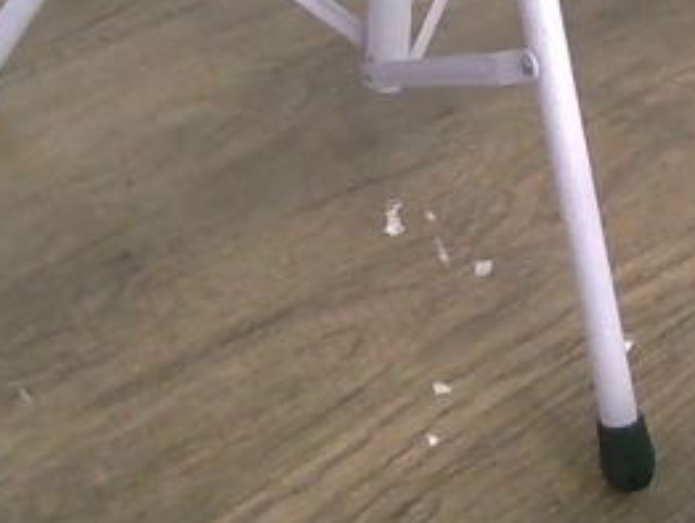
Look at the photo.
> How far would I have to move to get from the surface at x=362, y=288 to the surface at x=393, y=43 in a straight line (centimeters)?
10.7 centimetres
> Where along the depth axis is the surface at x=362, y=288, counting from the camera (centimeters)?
43.8 centimetres
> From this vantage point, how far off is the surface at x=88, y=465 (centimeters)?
38.8 centimetres
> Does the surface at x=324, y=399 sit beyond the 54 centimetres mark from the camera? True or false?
false
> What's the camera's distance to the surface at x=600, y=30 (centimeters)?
54.8 centimetres
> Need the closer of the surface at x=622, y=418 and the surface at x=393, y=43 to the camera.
the surface at x=622, y=418
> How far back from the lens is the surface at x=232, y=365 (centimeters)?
41.4 centimetres
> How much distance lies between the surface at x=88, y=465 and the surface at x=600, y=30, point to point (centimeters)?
34.3 centimetres
